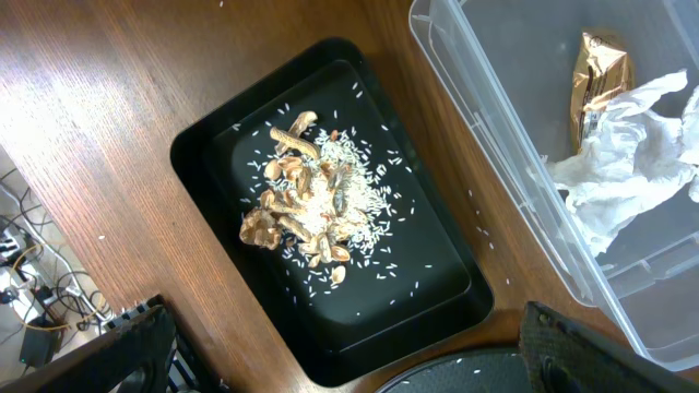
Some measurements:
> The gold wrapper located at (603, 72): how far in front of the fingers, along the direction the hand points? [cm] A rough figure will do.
Close to 21 centimeters.
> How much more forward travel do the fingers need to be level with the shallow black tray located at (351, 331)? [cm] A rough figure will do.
Roughly 20 centimeters ahead of the tips.
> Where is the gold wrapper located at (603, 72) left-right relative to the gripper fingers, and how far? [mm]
195 millimeters right, roughly.
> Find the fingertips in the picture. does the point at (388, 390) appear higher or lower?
In the picture, the point at (388, 390) appears lower than the fingertips.
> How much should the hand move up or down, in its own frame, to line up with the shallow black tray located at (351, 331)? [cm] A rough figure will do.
Move 21 centimeters down.
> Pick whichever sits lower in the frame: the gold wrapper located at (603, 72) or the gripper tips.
In the frame, the gripper tips appear lower than the gold wrapper located at (603, 72).
